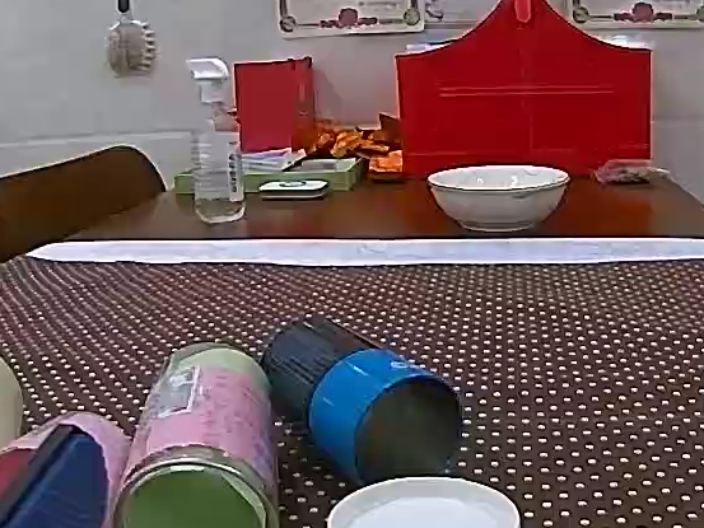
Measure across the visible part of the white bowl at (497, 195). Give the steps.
Actual span: about 14.9 cm
Edge pixels: (434, 200), (562, 200)
Apparent span = 562 - 434 = 128 px
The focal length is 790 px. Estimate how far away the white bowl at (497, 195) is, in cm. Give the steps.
Depth = focal length * actual span / apparent span = 790 * 14.9 / 128 = 92.0 cm
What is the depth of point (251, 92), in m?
1.360
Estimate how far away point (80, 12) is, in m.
1.506
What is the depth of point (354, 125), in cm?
149.5
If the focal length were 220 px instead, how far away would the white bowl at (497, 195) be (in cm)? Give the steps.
Depth = focal length * actual span / apparent span = 220 * 14.9 / 128 = 25.6 cm
